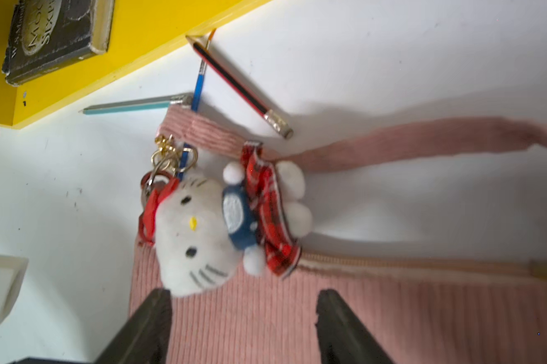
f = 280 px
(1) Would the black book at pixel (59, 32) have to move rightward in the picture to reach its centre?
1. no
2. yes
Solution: 2
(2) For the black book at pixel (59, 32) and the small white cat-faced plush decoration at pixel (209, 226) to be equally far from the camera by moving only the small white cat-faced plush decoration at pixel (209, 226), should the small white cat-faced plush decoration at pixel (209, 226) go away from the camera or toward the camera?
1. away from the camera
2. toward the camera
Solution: 1
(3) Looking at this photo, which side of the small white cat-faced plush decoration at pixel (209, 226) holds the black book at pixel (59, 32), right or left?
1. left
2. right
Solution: 1
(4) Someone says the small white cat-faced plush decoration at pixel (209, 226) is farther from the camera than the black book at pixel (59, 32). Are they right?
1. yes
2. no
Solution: 2
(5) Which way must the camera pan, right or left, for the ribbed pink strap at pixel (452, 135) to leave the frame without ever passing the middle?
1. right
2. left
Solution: 2
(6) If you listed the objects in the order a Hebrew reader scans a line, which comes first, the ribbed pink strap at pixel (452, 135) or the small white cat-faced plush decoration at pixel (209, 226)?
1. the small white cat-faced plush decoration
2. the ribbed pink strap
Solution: 2
